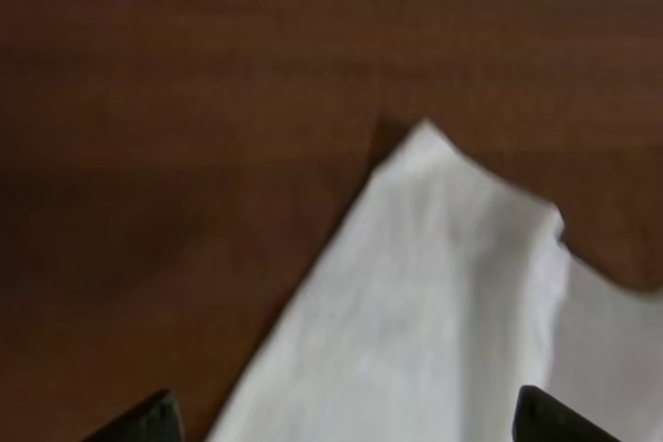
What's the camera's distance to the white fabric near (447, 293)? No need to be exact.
~20 centimeters
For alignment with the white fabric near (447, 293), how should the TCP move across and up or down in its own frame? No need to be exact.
right 4 centimeters, then down 3 centimeters
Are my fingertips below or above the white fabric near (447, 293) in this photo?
below
